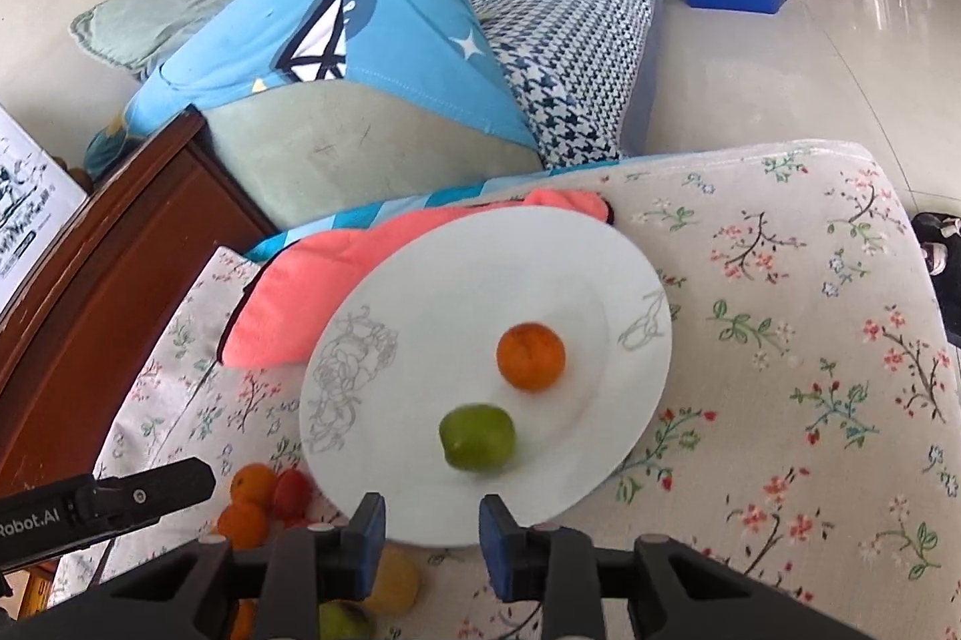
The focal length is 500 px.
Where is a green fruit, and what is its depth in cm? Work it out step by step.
Location: (478, 438)
Edge pixels: (440, 438), (516, 438)
Apparent size = 516 - 440 = 76 px
Real size ≈ 3.2 cm
Depth = focal length · real size / apparent size = 500 · 3.2 / 76 = 21.1 cm
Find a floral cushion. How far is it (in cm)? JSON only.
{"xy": [802, 354], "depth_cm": 17.8}
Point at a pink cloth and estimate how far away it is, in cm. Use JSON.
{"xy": [301, 274], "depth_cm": 36.1}
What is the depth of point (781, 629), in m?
0.051
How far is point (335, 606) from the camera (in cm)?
19.6
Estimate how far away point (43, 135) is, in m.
0.557
